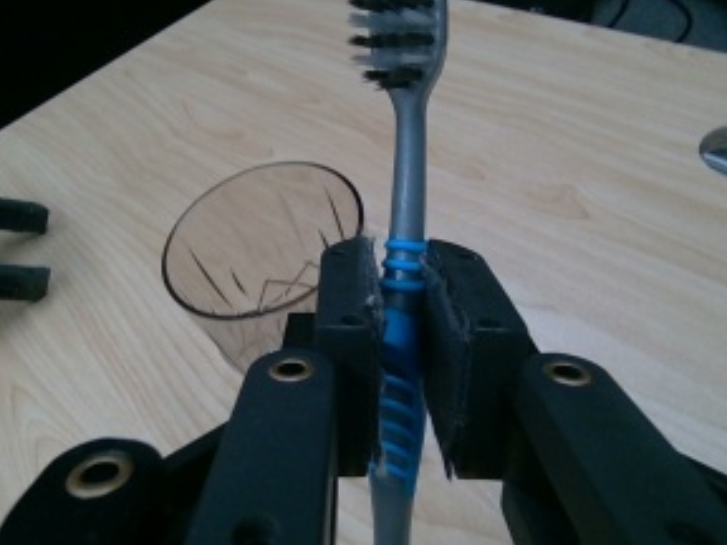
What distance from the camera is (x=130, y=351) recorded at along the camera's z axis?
31.1 cm

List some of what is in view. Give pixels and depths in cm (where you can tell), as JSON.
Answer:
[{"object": "toothbrush", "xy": [400, 193]}, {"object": "mug", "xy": [253, 268], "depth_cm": 24.5}]

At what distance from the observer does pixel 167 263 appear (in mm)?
198

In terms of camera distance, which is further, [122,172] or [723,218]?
[122,172]

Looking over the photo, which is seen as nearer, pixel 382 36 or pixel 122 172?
pixel 382 36

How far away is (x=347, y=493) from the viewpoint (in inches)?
9.20

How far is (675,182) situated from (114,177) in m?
0.39

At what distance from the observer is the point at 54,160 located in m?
0.46

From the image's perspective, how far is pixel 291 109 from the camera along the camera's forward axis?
0.43 meters

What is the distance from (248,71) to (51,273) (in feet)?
0.80

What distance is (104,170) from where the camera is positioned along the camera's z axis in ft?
1.44

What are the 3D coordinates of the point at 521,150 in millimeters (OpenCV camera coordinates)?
(99, -77, 347)

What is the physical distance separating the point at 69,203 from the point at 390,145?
252 mm

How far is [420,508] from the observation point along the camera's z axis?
22.4 centimetres

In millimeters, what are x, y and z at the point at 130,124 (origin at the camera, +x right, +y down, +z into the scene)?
(-205, -130, 475)

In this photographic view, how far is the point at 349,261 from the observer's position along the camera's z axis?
0.10 m

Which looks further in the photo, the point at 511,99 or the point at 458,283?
the point at 511,99

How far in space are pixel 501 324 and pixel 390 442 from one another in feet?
0.10
